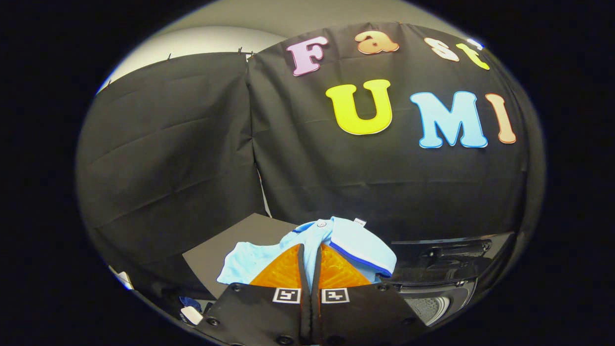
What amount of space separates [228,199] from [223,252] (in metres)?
0.529

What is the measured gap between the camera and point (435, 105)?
490 millimetres

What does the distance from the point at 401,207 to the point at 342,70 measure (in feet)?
2.859

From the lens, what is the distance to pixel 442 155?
21.27 inches

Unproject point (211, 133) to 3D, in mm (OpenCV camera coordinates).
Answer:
(-510, -250, 727)

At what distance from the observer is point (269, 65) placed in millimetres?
774

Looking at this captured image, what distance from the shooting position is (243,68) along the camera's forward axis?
31.77 inches

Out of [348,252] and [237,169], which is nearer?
[348,252]

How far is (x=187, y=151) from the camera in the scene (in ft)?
2.106

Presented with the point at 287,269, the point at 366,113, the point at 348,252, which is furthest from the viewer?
the point at 366,113

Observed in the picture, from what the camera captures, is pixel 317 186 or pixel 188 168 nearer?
pixel 188 168

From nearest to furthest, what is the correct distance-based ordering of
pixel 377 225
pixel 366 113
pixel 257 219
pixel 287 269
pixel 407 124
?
pixel 287 269, pixel 257 219, pixel 407 124, pixel 366 113, pixel 377 225

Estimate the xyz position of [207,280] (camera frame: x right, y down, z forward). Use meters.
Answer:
(-0.216, 0.255, 0.213)

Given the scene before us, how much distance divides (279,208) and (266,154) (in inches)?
15.32

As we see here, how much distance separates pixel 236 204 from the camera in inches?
31.97

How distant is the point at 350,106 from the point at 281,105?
371 mm

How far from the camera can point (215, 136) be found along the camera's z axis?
0.742 metres

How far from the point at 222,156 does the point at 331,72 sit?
2.522 feet

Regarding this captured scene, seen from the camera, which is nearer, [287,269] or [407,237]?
[287,269]

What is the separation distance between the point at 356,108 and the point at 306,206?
68.9cm

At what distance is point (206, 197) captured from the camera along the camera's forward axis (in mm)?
709

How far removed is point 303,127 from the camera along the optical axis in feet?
2.720

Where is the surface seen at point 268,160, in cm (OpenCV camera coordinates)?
(-22.1, -8.2, 90.4)
